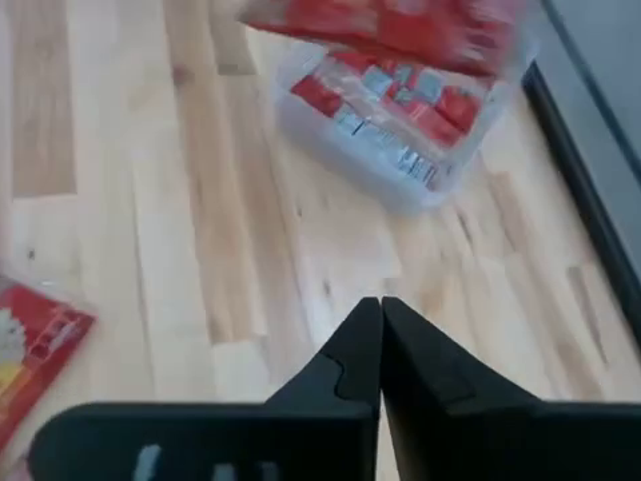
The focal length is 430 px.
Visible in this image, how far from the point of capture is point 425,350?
0.245 feet

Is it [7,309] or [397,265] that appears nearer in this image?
[7,309]

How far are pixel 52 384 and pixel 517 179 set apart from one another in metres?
0.463

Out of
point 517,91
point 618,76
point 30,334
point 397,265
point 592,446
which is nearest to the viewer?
point 592,446

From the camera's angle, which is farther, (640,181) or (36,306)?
(640,181)

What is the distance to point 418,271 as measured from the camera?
400 millimetres

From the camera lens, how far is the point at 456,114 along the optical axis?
1.340ft

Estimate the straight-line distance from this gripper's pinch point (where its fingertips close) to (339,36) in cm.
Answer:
21.3

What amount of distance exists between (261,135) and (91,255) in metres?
0.183

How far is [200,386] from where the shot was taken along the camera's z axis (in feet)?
1.063

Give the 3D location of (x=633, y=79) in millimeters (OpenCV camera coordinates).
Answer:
(1466, -754, 1961)

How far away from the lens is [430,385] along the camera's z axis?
0.064m

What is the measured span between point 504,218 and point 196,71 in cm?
34.5

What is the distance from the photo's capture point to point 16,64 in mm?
402

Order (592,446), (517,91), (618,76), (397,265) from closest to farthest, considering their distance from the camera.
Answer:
(592,446) → (397,265) → (517,91) → (618,76)

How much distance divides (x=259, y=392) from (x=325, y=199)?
18.0cm

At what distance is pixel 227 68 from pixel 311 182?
0.150 metres

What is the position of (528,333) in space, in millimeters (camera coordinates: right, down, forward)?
(195, 87, 398)

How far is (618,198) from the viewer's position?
1652mm

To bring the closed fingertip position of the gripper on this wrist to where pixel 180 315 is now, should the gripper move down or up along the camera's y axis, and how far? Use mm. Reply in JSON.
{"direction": "down", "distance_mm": 39}

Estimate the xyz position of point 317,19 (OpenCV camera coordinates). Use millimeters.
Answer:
(-2, -134, 263)

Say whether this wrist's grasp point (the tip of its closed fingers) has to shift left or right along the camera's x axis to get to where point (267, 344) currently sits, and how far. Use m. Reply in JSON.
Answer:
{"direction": "left", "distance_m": 0.057}

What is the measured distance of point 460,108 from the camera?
0.412 meters

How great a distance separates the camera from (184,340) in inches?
13.24

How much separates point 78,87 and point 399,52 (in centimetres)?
30.5

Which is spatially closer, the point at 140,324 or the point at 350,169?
the point at 140,324

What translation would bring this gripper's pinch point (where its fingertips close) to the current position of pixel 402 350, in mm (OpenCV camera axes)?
(0, 0, -30)
